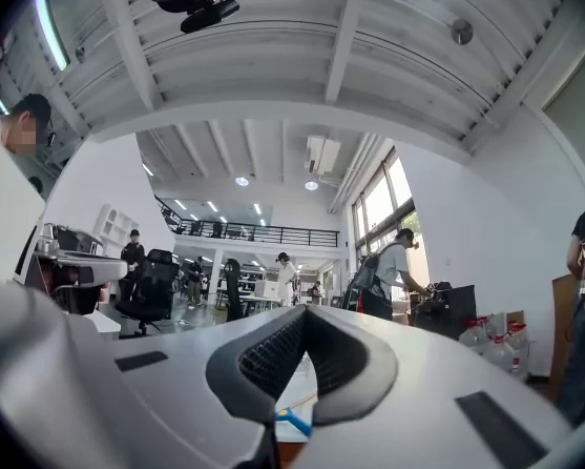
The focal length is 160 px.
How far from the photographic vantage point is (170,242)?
5.077m

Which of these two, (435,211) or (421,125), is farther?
(435,211)

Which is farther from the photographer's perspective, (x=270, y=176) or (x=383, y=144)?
(x=270, y=176)

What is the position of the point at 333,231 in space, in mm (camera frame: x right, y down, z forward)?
(1958, -117, 7489)

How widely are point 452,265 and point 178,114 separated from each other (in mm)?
4063

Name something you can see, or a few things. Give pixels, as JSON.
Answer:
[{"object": "squeegee", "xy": [294, 422]}]

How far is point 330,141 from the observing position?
15.263 ft

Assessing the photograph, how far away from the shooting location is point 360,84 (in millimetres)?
1144

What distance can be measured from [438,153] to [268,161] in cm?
668.2

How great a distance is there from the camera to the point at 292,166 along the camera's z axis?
6.953 metres

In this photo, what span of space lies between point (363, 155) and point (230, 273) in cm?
499.8

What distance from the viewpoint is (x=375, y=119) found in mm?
1248

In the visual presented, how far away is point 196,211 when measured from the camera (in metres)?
7.815

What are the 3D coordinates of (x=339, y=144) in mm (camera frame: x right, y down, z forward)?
(1547, -3006, 4738)

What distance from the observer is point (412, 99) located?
112.6cm

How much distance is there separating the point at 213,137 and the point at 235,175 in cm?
242.6

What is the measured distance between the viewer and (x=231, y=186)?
25.652 feet
